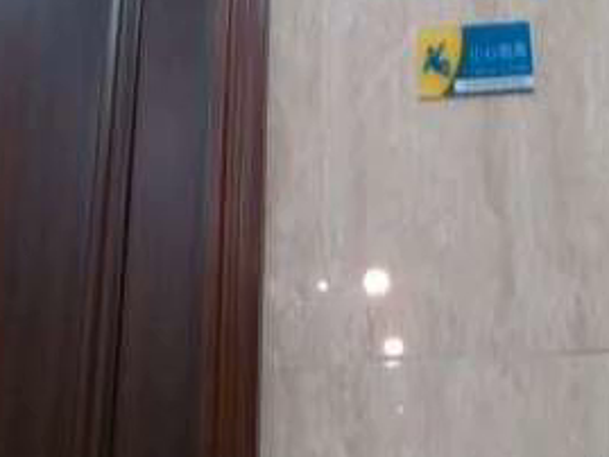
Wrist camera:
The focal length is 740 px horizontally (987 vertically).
**Who's farther from the camera here, the spot at pixel [587, 329] or the spot at pixel [383, 64]?
A) the spot at pixel [587, 329]
B) the spot at pixel [383, 64]**
B)

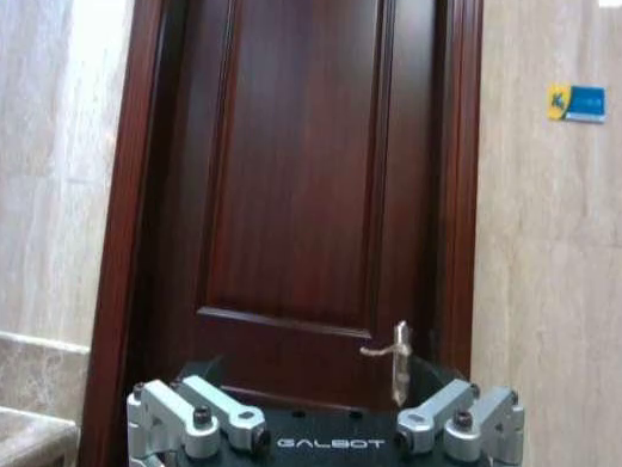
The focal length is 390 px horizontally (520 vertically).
**Who's farther from the camera here, the spot at pixel [430, 106] or the spot at pixel [460, 258]?
A) the spot at pixel [430, 106]
B) the spot at pixel [460, 258]**
A)

